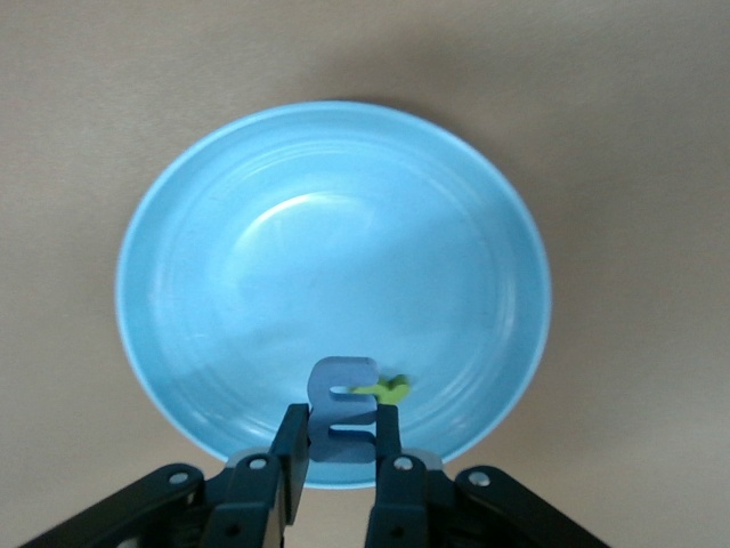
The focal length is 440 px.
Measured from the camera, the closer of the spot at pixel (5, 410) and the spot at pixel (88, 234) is the spot at pixel (88, 234).
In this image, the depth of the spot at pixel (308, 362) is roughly 23.8 cm.
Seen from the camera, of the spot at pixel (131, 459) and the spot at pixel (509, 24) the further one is the spot at pixel (131, 459).
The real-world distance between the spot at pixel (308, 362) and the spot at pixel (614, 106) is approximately 19.3 cm.
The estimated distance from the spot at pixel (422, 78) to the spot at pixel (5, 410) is 29.0 cm.
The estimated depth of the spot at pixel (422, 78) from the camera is 19.2 cm.
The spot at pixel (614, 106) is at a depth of 19.8 cm.
